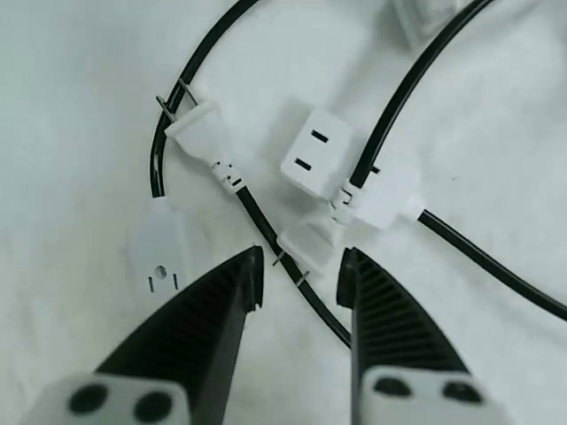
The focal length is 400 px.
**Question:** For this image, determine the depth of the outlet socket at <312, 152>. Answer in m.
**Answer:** 0.152m

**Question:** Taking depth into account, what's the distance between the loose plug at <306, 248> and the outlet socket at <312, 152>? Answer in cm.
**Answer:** 3.9cm

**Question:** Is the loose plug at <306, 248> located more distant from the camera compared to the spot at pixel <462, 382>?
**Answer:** Yes

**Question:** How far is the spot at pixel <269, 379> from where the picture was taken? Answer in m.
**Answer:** 0.192m

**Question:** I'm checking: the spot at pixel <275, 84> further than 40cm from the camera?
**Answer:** No

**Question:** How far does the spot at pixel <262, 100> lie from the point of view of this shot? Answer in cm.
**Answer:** 17.5cm

